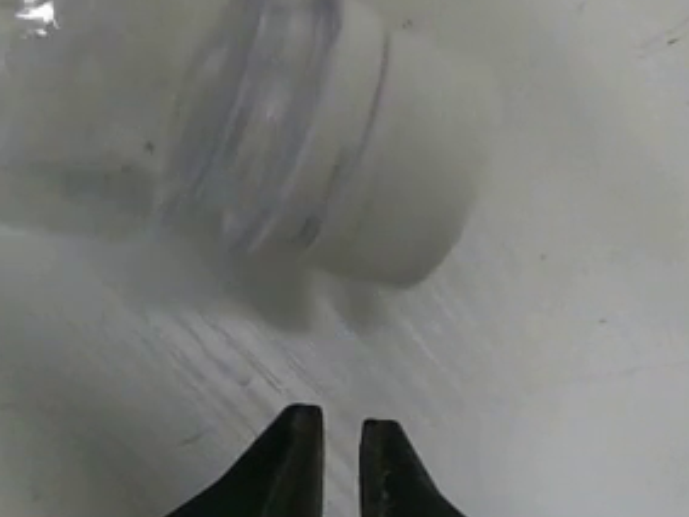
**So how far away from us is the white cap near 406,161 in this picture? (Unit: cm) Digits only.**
15.0

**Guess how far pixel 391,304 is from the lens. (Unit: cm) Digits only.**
16.1

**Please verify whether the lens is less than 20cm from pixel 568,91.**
Yes.

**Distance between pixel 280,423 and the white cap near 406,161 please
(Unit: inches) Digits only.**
1.8

